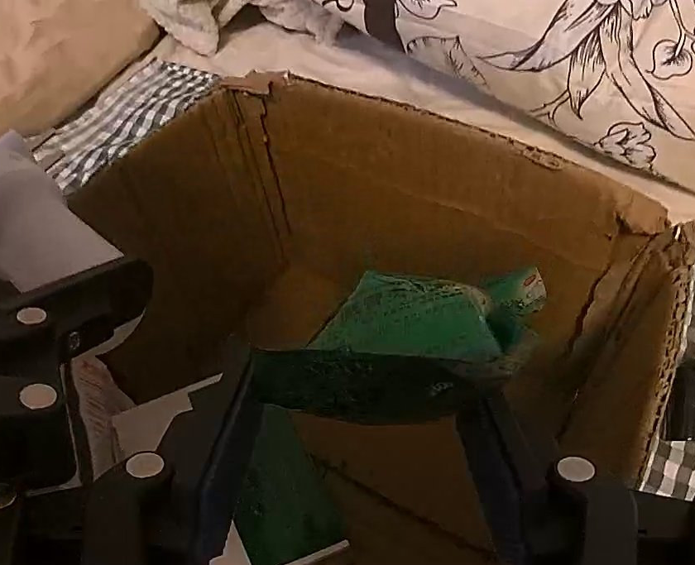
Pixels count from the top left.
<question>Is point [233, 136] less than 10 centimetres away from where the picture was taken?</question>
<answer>No</answer>
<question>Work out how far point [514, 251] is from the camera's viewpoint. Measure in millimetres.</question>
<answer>I'd say 218 millimetres.</answer>
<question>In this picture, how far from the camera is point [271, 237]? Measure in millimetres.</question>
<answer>Close to 314 millimetres.</answer>
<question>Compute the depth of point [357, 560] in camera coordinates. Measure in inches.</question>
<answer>It's about 9.0 inches away.</answer>
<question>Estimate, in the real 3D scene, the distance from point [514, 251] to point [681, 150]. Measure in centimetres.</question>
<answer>Best guess: 22.9 centimetres.</answer>
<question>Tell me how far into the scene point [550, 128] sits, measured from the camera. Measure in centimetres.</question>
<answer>That's 42.0 centimetres.</answer>
